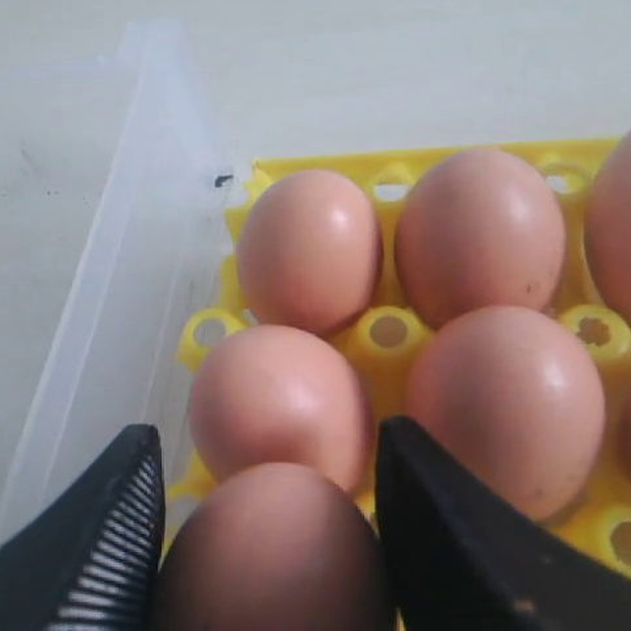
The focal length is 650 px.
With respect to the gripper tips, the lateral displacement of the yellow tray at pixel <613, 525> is three inches to the right.
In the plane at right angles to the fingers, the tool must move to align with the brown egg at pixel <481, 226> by two inches to the right and one inch up.
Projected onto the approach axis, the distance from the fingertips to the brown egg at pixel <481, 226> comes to two inches.
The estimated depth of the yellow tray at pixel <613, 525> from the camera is five inches.
